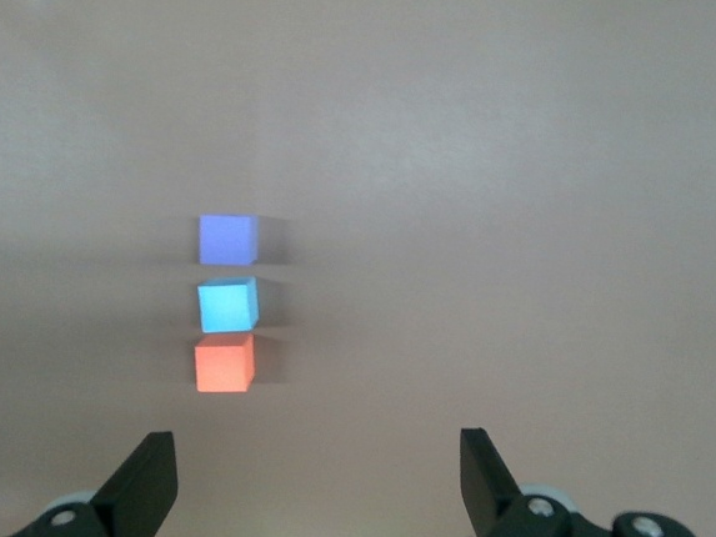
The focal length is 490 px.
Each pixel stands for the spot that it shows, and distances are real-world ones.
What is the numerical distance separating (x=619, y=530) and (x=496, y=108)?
609 millimetres

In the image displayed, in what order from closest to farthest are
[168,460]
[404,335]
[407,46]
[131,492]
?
1. [131,492]
2. [168,460]
3. [407,46]
4. [404,335]

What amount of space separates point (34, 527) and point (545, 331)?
26.48 inches

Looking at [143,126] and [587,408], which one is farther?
[587,408]

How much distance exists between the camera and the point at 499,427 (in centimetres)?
70.5

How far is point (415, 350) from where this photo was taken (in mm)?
684

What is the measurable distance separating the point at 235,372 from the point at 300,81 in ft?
1.265

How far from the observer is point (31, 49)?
1.991 ft

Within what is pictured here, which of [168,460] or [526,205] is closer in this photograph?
[168,460]

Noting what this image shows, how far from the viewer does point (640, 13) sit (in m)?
0.617

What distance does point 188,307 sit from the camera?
0.667 meters

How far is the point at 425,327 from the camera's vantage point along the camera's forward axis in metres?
0.679

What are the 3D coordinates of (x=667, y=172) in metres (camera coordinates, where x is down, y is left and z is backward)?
(-0.129, -0.418, -0.651)

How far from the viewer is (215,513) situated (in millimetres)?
717

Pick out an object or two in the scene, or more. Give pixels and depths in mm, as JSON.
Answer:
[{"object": "orange block", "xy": [224, 364], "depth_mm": 618}]

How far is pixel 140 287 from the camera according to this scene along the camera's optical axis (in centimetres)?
66.0

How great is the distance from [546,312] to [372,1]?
1.562ft

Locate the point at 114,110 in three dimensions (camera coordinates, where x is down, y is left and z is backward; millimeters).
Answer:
(-207, 319, -621)
